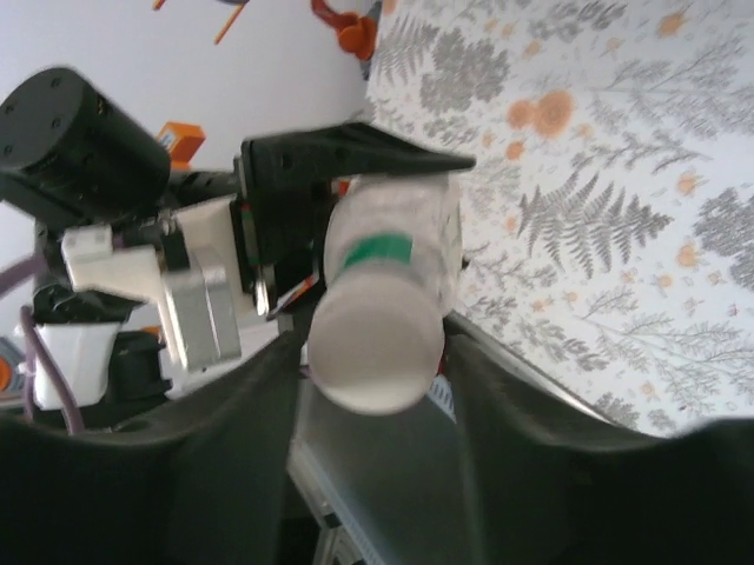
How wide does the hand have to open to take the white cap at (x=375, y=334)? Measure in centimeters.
3.8 cm
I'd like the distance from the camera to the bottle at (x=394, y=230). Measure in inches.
7.3 in
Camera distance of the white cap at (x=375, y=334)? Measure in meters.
0.131 m
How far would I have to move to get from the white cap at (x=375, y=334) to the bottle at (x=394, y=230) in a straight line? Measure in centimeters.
6.4 cm
